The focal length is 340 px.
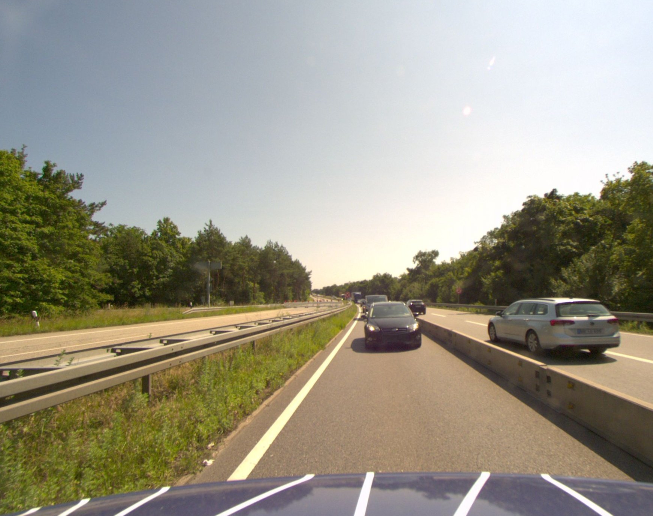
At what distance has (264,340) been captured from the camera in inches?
325

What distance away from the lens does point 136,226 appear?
8789 cm

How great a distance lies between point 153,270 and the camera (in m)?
60.6

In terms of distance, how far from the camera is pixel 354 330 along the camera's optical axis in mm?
18312

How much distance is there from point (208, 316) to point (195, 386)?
2724cm

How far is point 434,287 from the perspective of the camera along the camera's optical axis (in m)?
69.5

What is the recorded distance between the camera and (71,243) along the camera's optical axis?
2559 centimetres

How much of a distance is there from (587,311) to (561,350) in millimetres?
1019

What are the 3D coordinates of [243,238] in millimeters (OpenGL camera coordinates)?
(-16639, 3584, -75853)

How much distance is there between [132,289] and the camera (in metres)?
58.0

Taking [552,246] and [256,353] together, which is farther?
[552,246]

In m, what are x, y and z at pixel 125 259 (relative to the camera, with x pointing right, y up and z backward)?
(-30.87, -0.84, -58.87)

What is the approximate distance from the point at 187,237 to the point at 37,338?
5955 centimetres

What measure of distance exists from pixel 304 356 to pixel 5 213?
24.9 m

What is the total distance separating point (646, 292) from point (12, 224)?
114 ft

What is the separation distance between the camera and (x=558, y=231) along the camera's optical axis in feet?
92.9

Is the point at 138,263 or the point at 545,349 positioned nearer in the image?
the point at 545,349

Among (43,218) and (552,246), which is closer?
(43,218)

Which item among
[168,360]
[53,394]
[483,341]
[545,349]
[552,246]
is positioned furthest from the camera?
[552,246]

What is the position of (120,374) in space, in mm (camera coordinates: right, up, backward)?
(-2118, -1249, -3766)

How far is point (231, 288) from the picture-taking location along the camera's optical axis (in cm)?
7783

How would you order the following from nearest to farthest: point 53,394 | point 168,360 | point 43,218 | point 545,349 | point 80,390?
point 53,394 < point 80,390 < point 168,360 < point 545,349 < point 43,218

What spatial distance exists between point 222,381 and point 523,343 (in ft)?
24.4
